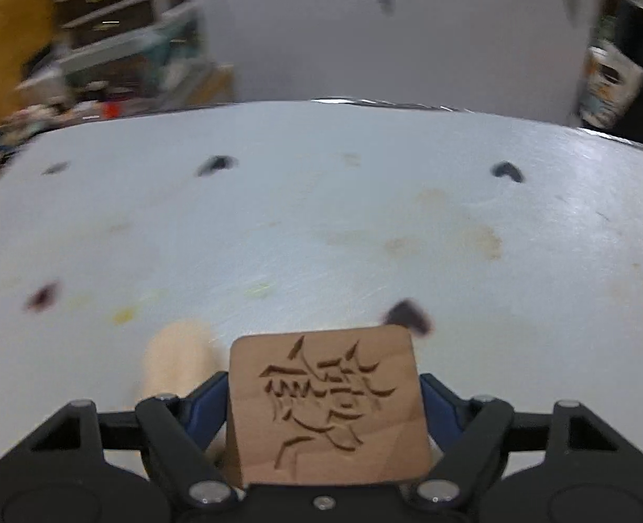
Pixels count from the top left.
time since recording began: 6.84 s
<question>From where this photo was taken, how far away is the spot at (x=622, y=120)? (Unit: centimetres) Tell me briefly.</question>
<answer>I'd estimate 72.2cm.</answer>
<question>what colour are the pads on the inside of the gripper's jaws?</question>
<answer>dark blue</answer>
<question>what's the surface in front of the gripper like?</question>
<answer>it's a pale, slightly stained tabletop with a few small dark marks scattered on it.</answer>
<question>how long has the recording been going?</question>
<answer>6.84 s</answer>
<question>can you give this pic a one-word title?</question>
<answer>gripped</answer>
